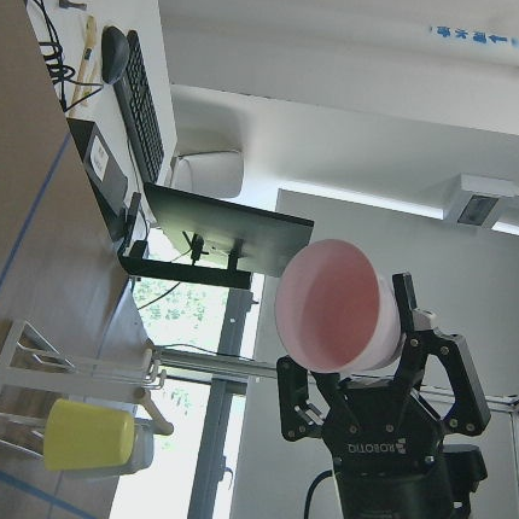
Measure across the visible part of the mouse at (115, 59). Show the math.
True size ≈ 10.1 cm
Opposite edges: (115, 27), (115, 81)
Size in the image = 81 - 27 = 54 px
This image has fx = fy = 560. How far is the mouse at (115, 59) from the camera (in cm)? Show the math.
Depth = focal length · true size / size in the image = 560 · 10.1 / 54 = 104.7 cm
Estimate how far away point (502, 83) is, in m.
2.420
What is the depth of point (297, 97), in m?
2.348
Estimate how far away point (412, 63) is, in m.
2.447
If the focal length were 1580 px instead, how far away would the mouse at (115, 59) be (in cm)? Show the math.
Depth = focal length · true size / size in the image = 1580 · 10.1 / 54 = 295.5 cm
